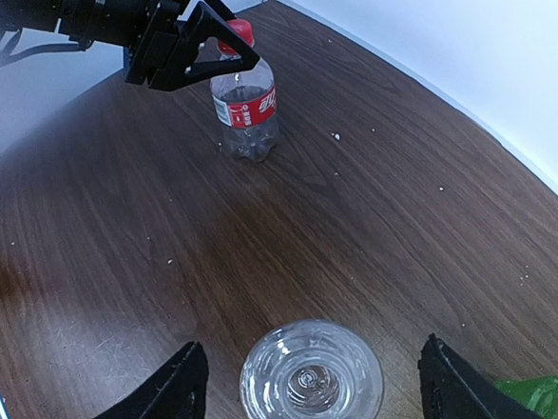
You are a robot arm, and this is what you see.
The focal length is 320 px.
Query: Am I supposed to move up or down in my camera frame to point at the red label? Answer in a sentence.
Result: That's a move up.
Query: Am I supposed to move up or down in my camera frame to point at the green bottle? Answer in a sentence.
Result: That's a move down.
Query: Am I supposed to move up or down in my camera frame to point at the red cap? Answer in a sentence.
Result: That's a move up.
Query: Tell me the sideways offset of the red label relative to the end effector. Answer in a sentence.
Result: It's 2.2 in to the left.
Query: Tell me whether the jaws would still fall short of the red label once pushed 5.4 in along their axis. Return a boolean.
Result: true
Query: How far ahead of your fingertips is the green bottle, counting only the way the gripper faces? Tell me briefly.
Result: Approximately 0.5 in.
Query: What's the remaining forward stroke to the red cap? Tell me briefly.
Result: 8.3 in from the fingertips.
